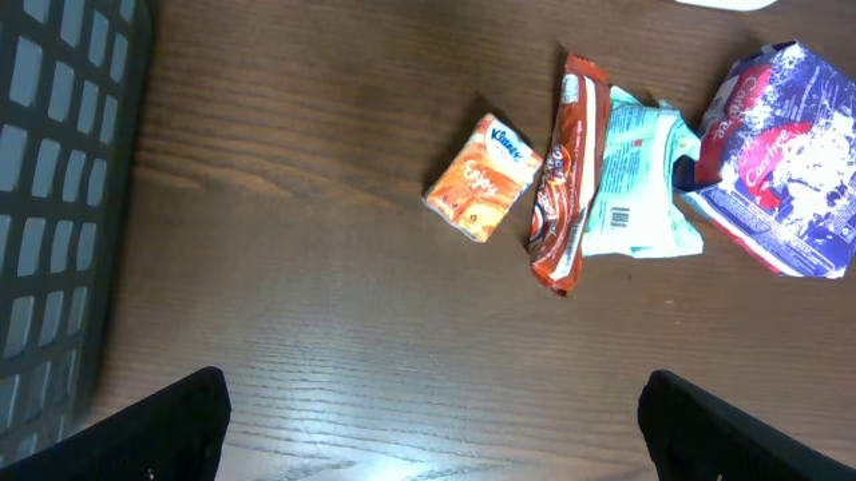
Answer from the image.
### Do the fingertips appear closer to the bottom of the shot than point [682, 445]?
No

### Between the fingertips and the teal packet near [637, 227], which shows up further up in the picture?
The teal packet near [637, 227]

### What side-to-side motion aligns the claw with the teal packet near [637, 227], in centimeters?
Right: 14.0 centimeters

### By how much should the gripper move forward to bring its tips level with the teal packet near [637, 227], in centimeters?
19.8 centimeters

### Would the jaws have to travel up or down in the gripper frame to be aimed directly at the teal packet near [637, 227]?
Down

